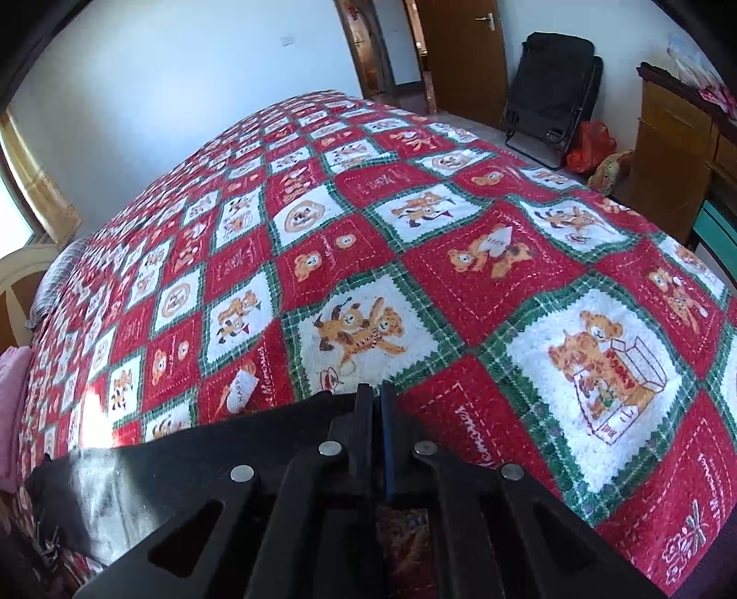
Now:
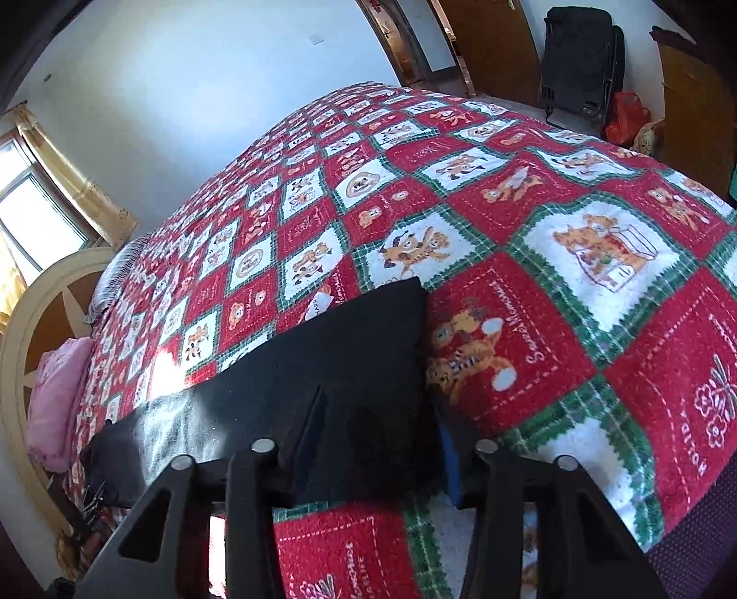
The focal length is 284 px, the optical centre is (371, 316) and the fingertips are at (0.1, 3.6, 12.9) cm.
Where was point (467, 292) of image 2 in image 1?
[425, 418]
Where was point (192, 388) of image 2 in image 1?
[119, 449]
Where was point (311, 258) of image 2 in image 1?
[238, 310]
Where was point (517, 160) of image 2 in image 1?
[495, 212]
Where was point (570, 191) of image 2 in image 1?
[561, 269]
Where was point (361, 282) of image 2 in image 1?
[291, 365]
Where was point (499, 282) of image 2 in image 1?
[468, 408]
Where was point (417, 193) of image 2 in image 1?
[366, 241]
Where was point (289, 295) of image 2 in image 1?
[212, 357]
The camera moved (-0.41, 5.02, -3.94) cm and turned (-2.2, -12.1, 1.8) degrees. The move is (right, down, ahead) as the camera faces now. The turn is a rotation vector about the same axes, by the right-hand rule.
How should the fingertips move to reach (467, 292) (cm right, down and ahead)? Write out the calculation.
In image 1: (425, 418)
Lens distortion: small
Without the rotation = (425, 418) rotated by (2.2, 12.1, -1.8) degrees = (493, 409)
Disparity in y = 409 - 292 = 117 px
Pixels from centre = 409 - 316 = 93 px
Depth = (focal length * move down - pixels from centre * move ahead) / disparity = (284 * 5.02 - 93 * (-3.94)) / 117 = (1425.68 - (-366.42)) / 117 = 1792.1 / 117 = 15.3 cm
Right of the camera: about 5.4 cm
Down from the camera: about -1.3 cm
From the fingertips = (right, down, depth) - fingertips = (5.4, -1.3, 15.3) - (0.1, 3.6, 12.9) = (5.3, -4.9, 2.4) cm
Would the fingertips close on that exact spot? no
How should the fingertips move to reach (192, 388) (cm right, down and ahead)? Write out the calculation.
In image 1: (119, 449)
Lens distortion: too large to triangulate
Estimated depth: about 26.0 cm
Right of the camera: about -19.7 cm
Down from the camera: about 7.9 cm
From the fingertips = (right, down, depth) - fingertips = (-19.7, 7.9, 26.0) - (0.1, 3.6, 12.9) = (-19.8, 4.3, 13.1) cm
Would the fingertips close on that exact spot? no
